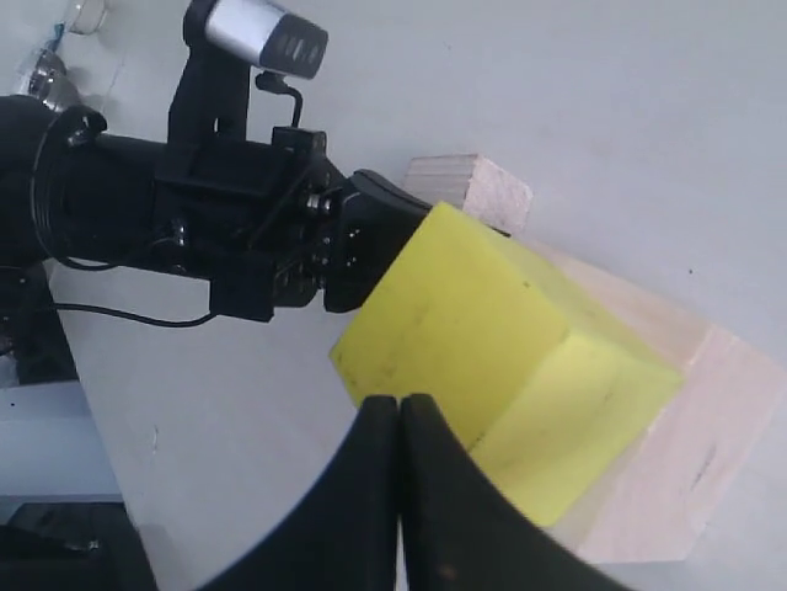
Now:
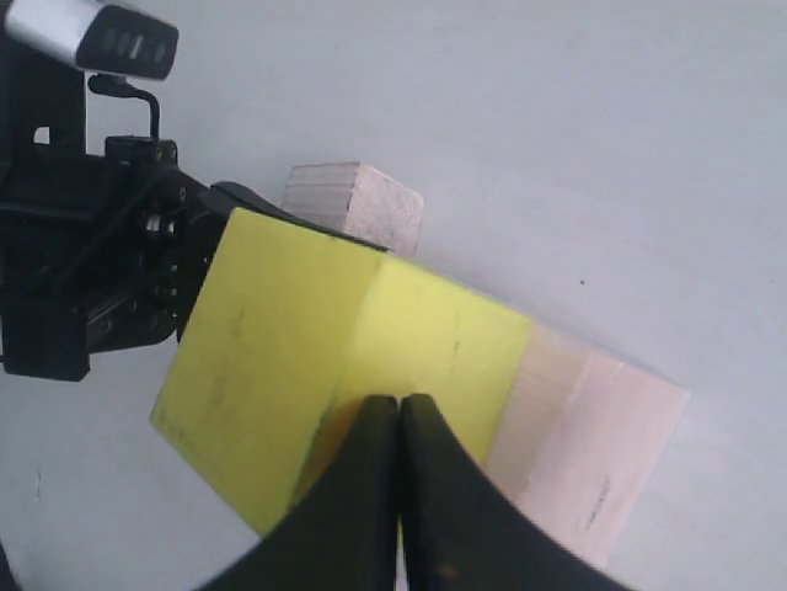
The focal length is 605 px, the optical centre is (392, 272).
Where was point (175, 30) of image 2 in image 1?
[325, 33]
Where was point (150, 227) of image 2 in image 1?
[310, 204]
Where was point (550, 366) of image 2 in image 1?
[673, 334]
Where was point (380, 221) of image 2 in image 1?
[493, 208]
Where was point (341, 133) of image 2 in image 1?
[450, 128]
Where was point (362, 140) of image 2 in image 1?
[471, 135]
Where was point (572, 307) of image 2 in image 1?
[679, 293]
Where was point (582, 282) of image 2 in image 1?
[690, 271]
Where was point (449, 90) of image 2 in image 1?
[560, 88]
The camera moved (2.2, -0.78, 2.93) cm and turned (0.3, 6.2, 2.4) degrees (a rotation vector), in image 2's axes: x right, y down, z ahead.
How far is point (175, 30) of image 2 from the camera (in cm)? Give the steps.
Match in image 1: (325, 33)
Lens distortion: small
Without the rotation = (325, 33) rotated by (-0.3, -6.2, -2.4) degrees = (248, 37)
Disparity in x = 248 - 175 = 73 px
Pixels from centre = 248 - 392 = -144 px
Depth = (focal length × move right - pixels from centre × move ahead) / disparity = (605 × 2.2 - (-144) × 2.93) / 73 = (1331 - (-421.92)) / 73 = 1752.92 / 73 = 24.0 cm
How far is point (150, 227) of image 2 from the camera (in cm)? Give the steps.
Match in image 1: (310, 204)
Lens distortion: small
Without the rotation = (310, 204) rotated by (-0.3, -6.2, -2.4) degrees = (239, 211)
Disparity in x = 239 - 150 = 89 px
Pixels from centre = 239 - 392 = -153 px
Depth = (focal length × move right - pixels from centre × move ahead) / disparity = (605 × 2.2 - (-153) × 2.93) / 89 = (1331 - (-448.29)) / 89 = 1779.29 / 89 = 20.0 cm
